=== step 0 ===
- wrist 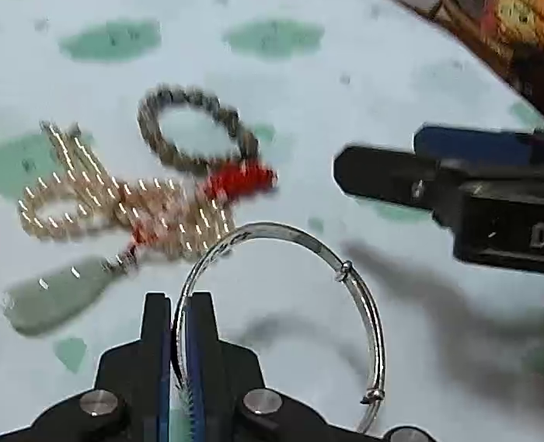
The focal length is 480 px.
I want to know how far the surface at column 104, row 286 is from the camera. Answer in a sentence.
The surface at column 104, row 286 appears at a camera distance of 17.1 centimeters.

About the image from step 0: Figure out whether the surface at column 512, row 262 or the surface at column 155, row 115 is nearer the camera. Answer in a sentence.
Of the surface at column 155, row 115 and the surface at column 512, row 262, the shallower in depth is the surface at column 512, row 262.

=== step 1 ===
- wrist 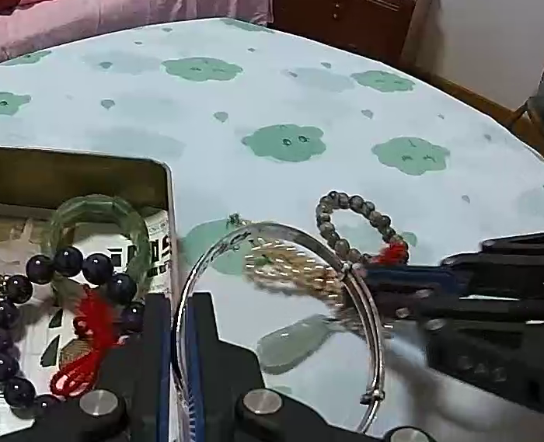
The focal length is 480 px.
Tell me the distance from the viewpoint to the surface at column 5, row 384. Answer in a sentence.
From the look of it, the surface at column 5, row 384 is 16.6 centimeters from the camera.

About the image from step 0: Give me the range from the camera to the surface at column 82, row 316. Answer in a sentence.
Along the camera's viewing axis, the surface at column 82, row 316 is 16.1 centimeters out.

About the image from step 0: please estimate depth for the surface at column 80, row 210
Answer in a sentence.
The z-distance from the camera to the surface at column 80, row 210 is 19.0 centimeters.

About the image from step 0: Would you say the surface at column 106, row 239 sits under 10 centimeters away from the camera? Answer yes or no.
No.

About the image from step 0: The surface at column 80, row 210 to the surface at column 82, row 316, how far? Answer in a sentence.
Measured in 3D, the distance from the surface at column 80, row 210 to the surface at column 82, row 316 is 5.1 centimeters.

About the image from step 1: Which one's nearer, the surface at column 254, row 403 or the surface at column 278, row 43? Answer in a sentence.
For the surface at column 254, row 403 versus the surface at column 278, row 43, closer to the camera is the surface at column 254, row 403.

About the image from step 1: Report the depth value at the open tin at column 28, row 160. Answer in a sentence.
The distance between the camera and the open tin at column 28, row 160 comes out to 23.4 centimeters.

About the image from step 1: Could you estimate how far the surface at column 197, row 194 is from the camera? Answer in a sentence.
Along the camera's viewing axis, the surface at column 197, row 194 is 30.5 centimeters out.

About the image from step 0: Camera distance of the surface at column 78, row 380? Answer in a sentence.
The surface at column 78, row 380 lies at roughly 14.5 centimeters from the camera.

